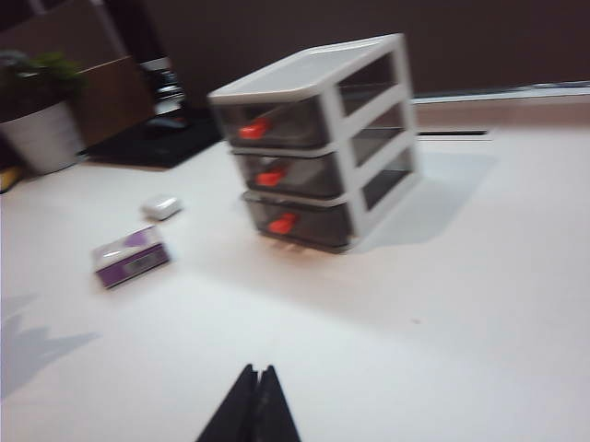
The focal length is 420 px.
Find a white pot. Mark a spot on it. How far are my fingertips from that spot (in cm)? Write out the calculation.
Where the fingertips would meet: pixel (261, 382), depth ≈ 9.6 cm
White pot: pixel (46, 137), depth ≈ 92.6 cm
Ahead = object depth - fingertip depth = 92.6 - 9.6 = 83.0 cm
Right of the fingertips ≈ -54.9 cm
Down from the fingertips ≈ -21.8 cm
Straight-line distance = √(ahead² + right² + down²) = √(83.0² + (-54.9)² + (-21.8)²) = 101.9 cm
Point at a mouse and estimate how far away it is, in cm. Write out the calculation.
Position in the image: (160, 126)
Edges: (143, 131), (184, 119)
Apparent size = √((184 - 143)² + (131 - 119)²) = 43 px
Physical size ≈ 9.2 cm
Distance = focal length · physical size / apparent size = 420 · 9.2 / 43 = 89.9 cm
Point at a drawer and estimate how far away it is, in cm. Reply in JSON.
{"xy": [306, 177], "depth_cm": 37.5}
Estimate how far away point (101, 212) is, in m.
0.664
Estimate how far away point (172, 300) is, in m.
0.408
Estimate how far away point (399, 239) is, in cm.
39.8
